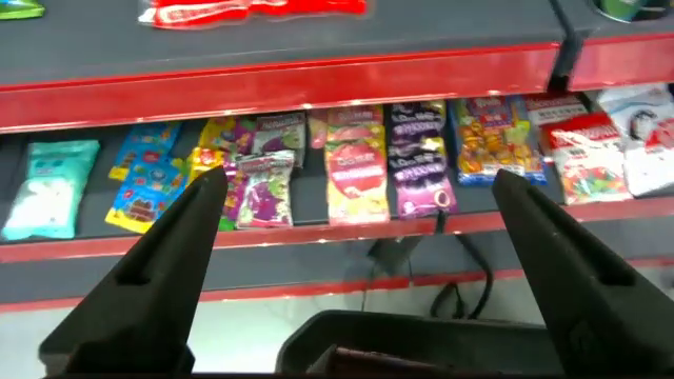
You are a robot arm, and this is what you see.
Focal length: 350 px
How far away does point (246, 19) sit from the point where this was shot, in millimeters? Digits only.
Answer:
294
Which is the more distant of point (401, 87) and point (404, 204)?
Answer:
point (404, 204)
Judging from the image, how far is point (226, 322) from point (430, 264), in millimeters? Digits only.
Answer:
636
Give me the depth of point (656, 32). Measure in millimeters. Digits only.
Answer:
264
